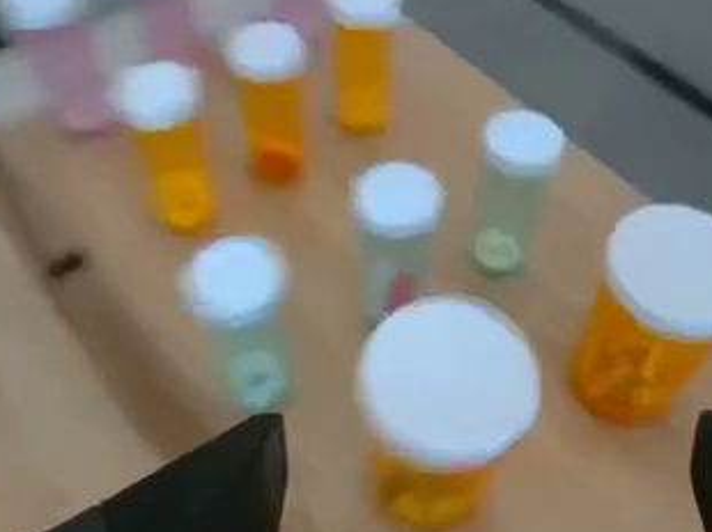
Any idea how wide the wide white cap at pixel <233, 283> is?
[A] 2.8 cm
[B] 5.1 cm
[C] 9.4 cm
[A]
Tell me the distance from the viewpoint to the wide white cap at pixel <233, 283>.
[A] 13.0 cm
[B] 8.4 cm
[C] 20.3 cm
[C]
